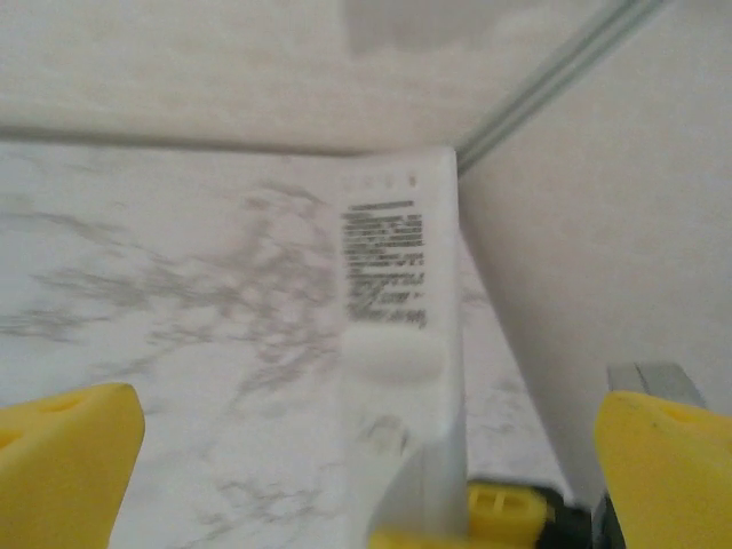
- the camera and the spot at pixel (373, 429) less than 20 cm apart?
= yes
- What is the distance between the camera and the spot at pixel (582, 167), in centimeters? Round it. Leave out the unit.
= 58
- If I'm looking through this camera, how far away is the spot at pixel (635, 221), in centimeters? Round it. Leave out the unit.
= 54
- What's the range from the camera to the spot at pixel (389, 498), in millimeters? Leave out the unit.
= 168
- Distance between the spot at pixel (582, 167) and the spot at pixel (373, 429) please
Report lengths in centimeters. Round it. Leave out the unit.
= 54
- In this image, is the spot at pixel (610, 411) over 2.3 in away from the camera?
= yes
